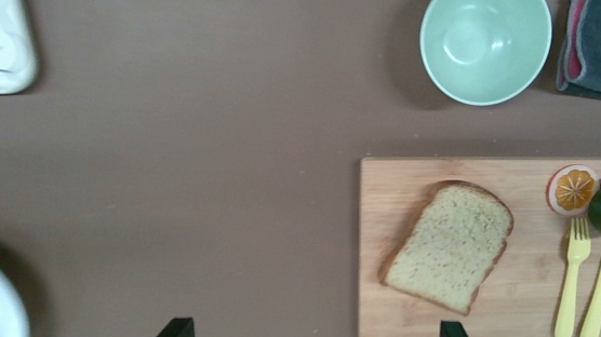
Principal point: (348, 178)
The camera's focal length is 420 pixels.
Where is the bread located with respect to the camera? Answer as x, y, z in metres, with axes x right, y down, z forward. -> [0.113, 0.072, 0.455]
